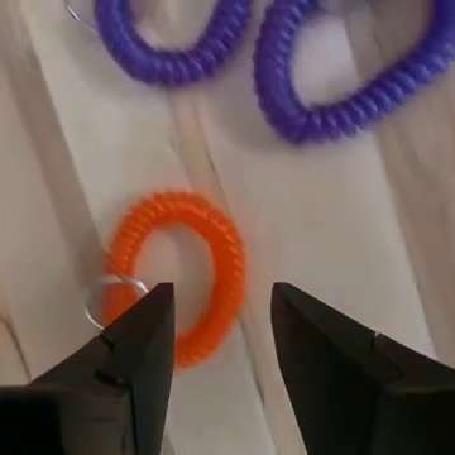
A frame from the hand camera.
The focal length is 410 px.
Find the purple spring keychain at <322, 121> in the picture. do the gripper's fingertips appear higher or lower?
Lower
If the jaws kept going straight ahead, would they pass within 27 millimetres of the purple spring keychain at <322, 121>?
No
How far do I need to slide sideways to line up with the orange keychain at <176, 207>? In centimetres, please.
Left 1.5 centimetres
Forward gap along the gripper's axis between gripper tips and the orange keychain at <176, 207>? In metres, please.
0.024 metres
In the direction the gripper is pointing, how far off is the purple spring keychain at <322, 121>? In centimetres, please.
1.8 centimetres
